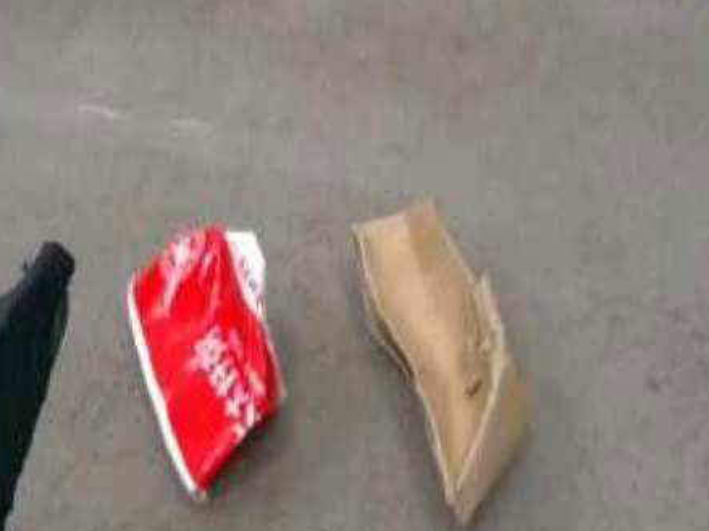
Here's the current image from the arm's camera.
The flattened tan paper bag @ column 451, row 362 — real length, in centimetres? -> Approximately 18.6 centimetres
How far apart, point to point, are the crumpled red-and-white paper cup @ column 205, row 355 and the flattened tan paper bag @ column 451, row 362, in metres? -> Approximately 0.160 metres
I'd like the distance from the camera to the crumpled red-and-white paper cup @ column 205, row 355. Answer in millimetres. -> Approximately 515 millimetres
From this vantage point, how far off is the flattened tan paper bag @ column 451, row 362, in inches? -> Approximately 20.5 inches
